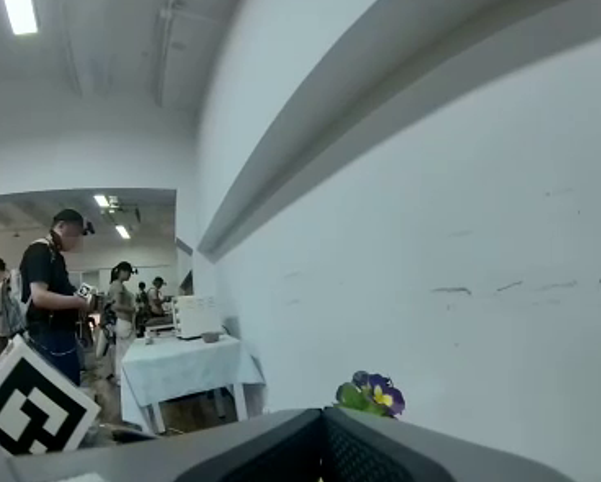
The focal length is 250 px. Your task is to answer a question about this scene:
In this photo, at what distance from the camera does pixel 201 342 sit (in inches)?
48.72

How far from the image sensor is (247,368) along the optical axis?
114.9 cm

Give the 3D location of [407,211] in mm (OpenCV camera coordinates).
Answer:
(212, -64, 470)

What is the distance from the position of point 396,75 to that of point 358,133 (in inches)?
6.34

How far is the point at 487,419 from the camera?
276 millimetres

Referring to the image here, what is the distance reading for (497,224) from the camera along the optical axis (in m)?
0.315

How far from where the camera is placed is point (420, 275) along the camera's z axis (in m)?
0.435

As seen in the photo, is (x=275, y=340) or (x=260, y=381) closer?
(x=275, y=340)

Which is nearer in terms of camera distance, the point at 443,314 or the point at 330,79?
the point at 443,314

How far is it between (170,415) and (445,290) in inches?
96.58

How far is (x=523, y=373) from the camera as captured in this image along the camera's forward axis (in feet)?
0.810

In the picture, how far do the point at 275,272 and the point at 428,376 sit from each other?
2.433 feet

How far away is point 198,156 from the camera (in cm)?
218.5

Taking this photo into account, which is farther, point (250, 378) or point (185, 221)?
point (185, 221)

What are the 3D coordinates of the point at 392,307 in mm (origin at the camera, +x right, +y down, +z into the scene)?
(198, 140, 490)

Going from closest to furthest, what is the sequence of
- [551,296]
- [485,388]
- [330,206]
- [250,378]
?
[551,296], [485,388], [330,206], [250,378]

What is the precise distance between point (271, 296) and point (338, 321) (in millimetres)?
474

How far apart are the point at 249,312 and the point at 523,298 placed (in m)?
1.296

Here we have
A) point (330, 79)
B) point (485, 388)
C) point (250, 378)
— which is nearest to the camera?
point (485, 388)

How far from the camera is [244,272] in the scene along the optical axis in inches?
55.82

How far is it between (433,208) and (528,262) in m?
0.189

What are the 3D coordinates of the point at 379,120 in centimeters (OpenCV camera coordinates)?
(17.5, -28.3, 53.6)

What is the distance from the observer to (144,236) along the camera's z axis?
19.297 feet
